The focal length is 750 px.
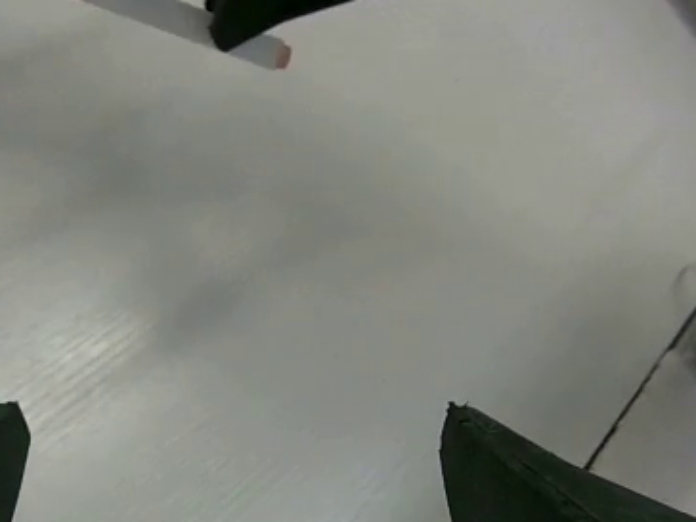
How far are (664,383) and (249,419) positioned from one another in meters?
0.312

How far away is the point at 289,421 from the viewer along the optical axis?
36.6 centimetres

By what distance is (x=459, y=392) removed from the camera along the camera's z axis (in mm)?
431

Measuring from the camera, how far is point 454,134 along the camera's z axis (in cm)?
51.1

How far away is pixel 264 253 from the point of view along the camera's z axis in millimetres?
396

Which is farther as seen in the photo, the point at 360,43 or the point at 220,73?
the point at 360,43

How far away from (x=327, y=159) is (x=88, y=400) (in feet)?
0.663

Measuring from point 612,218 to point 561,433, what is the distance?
182 millimetres

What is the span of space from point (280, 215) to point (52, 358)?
5.86 inches

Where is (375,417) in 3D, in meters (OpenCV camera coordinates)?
(0.014, 0.083, 0.394)

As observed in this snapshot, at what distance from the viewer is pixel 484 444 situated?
122mm

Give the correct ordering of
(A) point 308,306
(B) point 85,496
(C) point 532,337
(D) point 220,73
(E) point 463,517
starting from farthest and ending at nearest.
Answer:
(C) point 532,337, (D) point 220,73, (A) point 308,306, (B) point 85,496, (E) point 463,517

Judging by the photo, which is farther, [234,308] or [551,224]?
[551,224]

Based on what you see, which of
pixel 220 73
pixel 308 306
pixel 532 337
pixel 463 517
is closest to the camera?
pixel 463 517

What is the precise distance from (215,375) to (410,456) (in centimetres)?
11.6

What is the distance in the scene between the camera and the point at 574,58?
621 mm

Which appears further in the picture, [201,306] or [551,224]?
[551,224]

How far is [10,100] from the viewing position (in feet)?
1.151

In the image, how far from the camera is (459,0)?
0.570 m

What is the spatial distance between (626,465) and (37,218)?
0.377 metres

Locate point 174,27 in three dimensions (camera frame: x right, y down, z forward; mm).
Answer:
(-69, -93, 302)

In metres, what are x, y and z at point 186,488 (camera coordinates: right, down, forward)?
(-0.073, 0.103, 0.325)

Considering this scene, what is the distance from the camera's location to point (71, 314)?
32.7 centimetres
